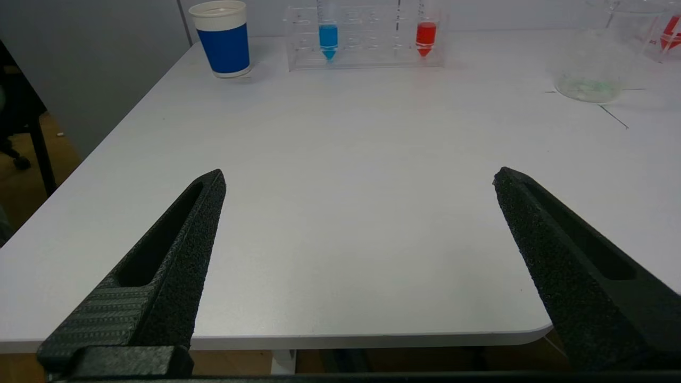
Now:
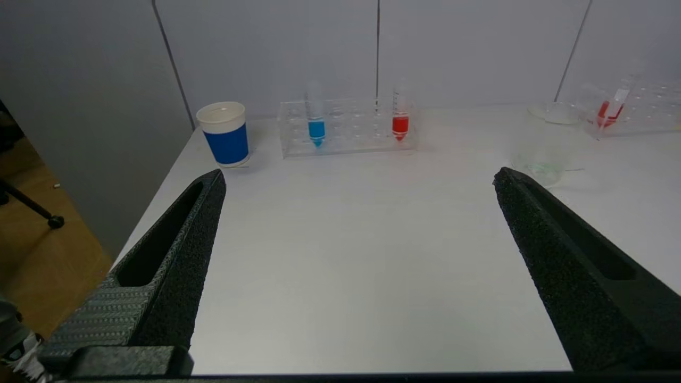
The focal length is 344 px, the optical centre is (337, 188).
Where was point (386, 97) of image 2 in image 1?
[409, 14]
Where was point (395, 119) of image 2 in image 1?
[420, 26]
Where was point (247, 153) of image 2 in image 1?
[248, 64]
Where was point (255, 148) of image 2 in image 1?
[257, 61]
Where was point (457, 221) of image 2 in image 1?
[493, 132]
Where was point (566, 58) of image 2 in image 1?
out of view
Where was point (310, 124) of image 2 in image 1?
[322, 29]
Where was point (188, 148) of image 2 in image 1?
[181, 62]
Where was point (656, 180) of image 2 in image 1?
out of view
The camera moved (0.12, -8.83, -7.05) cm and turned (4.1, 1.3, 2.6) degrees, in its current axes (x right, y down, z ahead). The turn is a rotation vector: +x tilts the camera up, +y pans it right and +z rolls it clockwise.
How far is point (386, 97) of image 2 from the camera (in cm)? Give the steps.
Match in image 1: (409, 14)
Lens distortion: small
Without the rotation = (409, 14) rotated by (-4.1, -1.3, -2.6) degrees = (392, 42)
Shift in y = 42 - 97 = -55 px
Pixels from centre = 42 - 188 = -146 px
Depth = (focal length * move down - pixels from centre * move ahead) / shift = (344 * (-8.83) - (-146) * (-7.05)) / (-55) = (-3037.52 - 1029.3) / (-55) = -4066.82 / (-55) = 73.9 cm
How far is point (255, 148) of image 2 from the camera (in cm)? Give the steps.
Match in image 1: (257, 61)
Lens distortion: small
Without the rotation = (257, 61) rotated by (-4.1, -1.3, -2.6) degrees = (246, 91)
Shift in y = 91 - 148 = -57 px
Pixels from centre = 91 - 188 = -97 px
Depth = (focal length * move down - pixels from centre * move ahead) / shift = (344 * (-8.83) - (-97) * (-7.05)) / (-57) = (-3037.52 - 683.85) / (-57) = -3721.37 / (-57) = 65.3 cm
